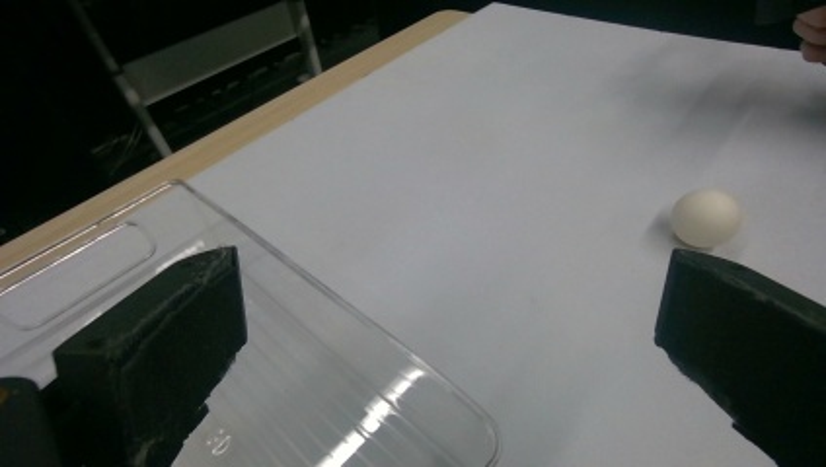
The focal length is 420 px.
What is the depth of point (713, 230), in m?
0.269
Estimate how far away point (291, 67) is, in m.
2.083
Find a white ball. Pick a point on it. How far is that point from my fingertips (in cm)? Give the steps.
Where the fingertips would meet: at (449, 261), depth ≈ 11.4 cm
White ball: at (706, 218), depth ≈ 27.1 cm
Ahead = object depth - fingertip depth = 27.1 - 11.4 = 15.7 cm
Right of the fingertips ≈ 18.0 cm
Down from the fingertips ≈ -1.7 cm
Distance = √(ahead² + right² + down²) = √(15.7² + 18.0² + (-1.7)²) = 23.9 cm
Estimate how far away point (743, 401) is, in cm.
7.1
